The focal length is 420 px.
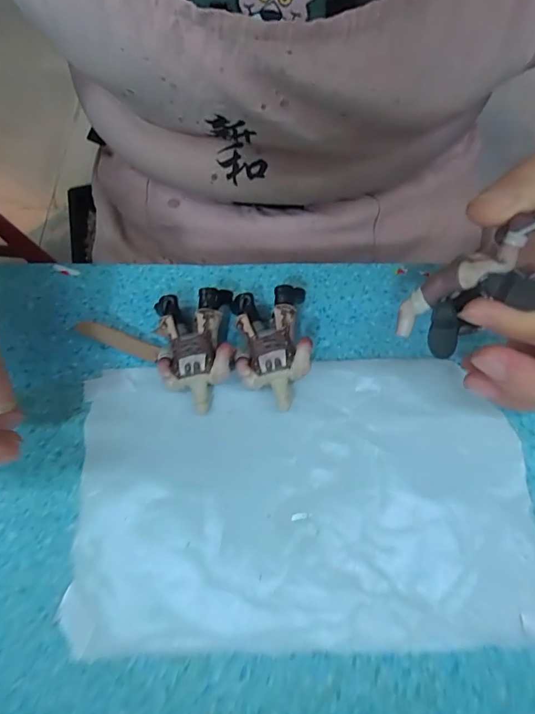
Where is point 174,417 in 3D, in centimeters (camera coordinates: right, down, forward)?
(-4.5, 2.9, 20.3)

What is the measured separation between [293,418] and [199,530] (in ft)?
0.210

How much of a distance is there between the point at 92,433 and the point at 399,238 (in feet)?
0.919

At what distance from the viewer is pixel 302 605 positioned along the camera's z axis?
0.173 m

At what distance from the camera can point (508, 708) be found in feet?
0.520

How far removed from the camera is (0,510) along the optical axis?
190 mm

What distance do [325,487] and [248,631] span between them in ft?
0.210

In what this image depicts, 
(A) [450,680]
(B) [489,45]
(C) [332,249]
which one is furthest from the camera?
(C) [332,249]

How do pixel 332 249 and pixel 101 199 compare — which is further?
pixel 101 199

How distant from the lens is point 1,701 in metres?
0.165

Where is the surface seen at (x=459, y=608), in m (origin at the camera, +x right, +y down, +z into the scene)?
(0.077, 0.101, 0.170)

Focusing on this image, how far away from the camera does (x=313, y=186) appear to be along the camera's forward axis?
28.3 centimetres

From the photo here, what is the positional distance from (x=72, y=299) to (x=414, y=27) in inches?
8.28

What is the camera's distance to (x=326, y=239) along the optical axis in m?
0.326

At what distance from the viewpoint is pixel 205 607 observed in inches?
6.76

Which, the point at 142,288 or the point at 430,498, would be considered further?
the point at 142,288

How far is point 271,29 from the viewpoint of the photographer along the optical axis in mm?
173

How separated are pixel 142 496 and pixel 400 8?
9.23 inches

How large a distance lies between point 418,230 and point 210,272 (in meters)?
0.210

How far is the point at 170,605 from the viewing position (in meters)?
0.172

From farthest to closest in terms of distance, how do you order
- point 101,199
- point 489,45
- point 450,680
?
point 101,199, point 489,45, point 450,680

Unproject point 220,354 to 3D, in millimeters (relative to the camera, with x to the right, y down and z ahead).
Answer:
(-22, -1, 195)
